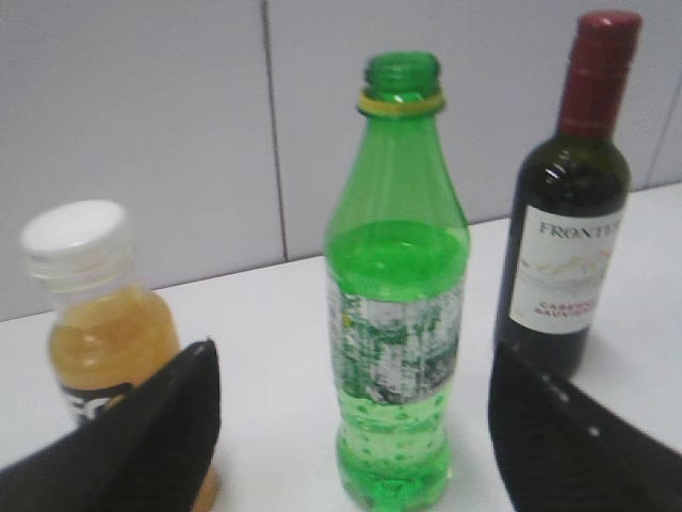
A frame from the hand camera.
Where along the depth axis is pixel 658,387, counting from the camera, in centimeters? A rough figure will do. Approximately 35 cm
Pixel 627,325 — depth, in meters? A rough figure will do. Approximately 0.40 m
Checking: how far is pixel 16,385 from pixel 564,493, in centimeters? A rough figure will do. Approximately 36 cm
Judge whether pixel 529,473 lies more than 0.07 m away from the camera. Yes
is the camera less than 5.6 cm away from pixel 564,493 No
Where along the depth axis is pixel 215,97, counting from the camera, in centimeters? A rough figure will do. Approximately 41 cm
